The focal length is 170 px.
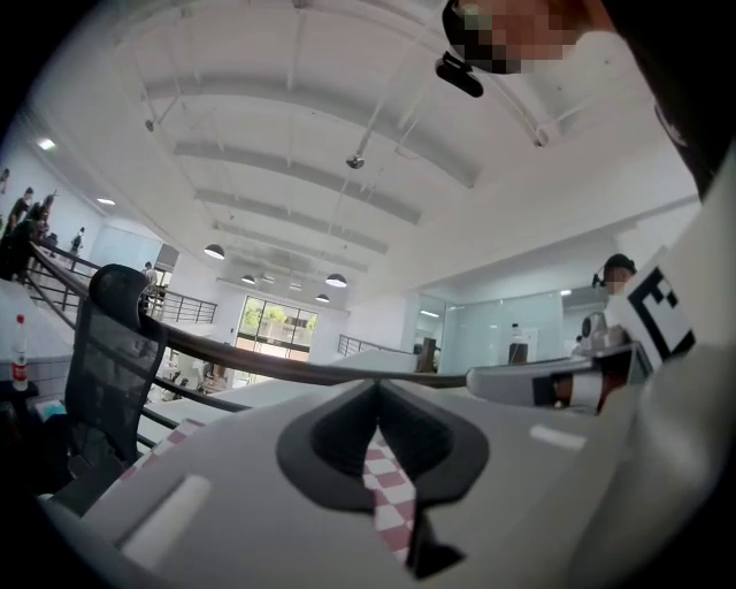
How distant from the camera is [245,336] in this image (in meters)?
4.96

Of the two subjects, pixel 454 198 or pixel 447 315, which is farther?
pixel 447 315

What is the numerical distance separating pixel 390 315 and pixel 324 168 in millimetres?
3361

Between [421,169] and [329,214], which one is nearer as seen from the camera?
[421,169]

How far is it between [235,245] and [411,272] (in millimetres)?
5555

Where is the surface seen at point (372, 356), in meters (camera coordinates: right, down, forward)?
(0.002, 0.815, 2.210)

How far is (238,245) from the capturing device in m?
4.75

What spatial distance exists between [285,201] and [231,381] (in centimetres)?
571.3

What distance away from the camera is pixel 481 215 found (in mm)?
2182

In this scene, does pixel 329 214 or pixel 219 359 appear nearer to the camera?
pixel 219 359

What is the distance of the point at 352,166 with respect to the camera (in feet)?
5.35

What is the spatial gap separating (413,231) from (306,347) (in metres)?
4.68

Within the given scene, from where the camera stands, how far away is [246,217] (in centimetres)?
378.4

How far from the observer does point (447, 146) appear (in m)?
1.77

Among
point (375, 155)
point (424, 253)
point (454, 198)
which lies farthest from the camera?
point (424, 253)

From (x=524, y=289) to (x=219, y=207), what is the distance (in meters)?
7.16

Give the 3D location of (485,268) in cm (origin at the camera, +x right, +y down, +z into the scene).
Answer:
(161.8, -36.6, 219.8)

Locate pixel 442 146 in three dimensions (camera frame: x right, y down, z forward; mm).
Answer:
(929, -1959, 1795)

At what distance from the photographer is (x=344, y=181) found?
2.87 metres

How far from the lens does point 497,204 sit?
1.93 m

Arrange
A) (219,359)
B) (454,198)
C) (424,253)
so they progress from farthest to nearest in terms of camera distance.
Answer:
1. (424,253)
2. (454,198)
3. (219,359)

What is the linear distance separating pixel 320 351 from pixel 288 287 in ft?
7.94

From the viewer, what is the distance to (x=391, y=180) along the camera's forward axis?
264.3 cm
